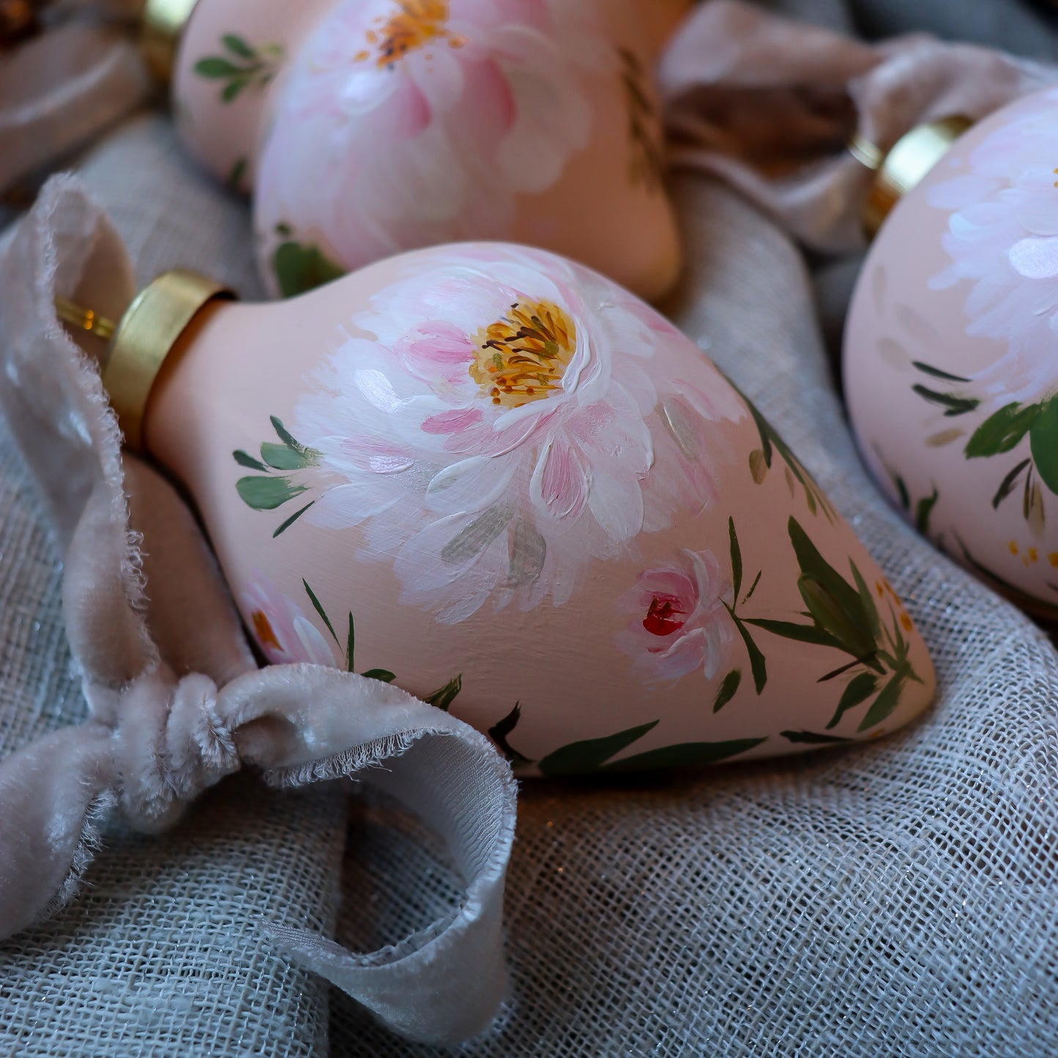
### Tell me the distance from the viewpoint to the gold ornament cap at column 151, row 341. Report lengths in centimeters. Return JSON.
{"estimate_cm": 21.0}

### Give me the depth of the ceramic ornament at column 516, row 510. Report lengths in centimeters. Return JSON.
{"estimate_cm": 18.5}

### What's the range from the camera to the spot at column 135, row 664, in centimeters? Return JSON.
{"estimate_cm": 20.2}

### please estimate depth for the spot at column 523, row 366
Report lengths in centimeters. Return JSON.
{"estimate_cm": 19.1}

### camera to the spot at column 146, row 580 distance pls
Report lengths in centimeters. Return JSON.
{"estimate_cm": 20.2}

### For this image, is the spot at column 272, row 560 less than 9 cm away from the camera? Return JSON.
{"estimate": false}

